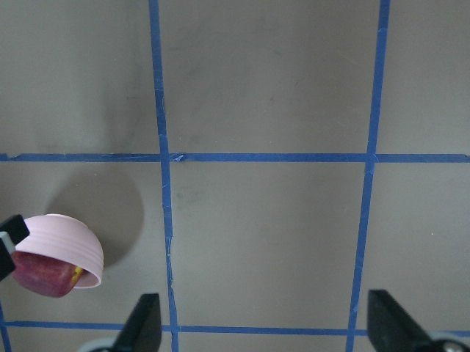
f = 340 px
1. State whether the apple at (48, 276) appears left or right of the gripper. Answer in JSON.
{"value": "left"}
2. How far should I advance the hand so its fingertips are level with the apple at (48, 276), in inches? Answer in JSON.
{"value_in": 7.7}
